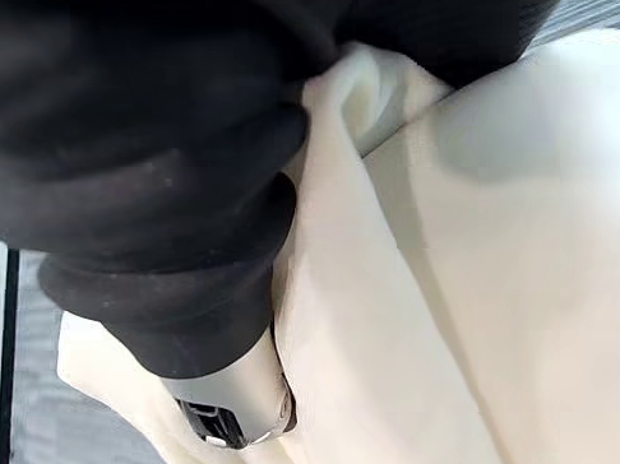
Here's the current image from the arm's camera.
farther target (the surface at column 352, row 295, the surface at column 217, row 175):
The surface at column 352, row 295.
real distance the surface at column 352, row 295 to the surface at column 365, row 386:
0.02m.
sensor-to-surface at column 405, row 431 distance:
0.08m.
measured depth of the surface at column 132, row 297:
0.07m.
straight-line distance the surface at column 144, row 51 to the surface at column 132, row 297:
0.04m.
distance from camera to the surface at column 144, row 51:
0.05m.
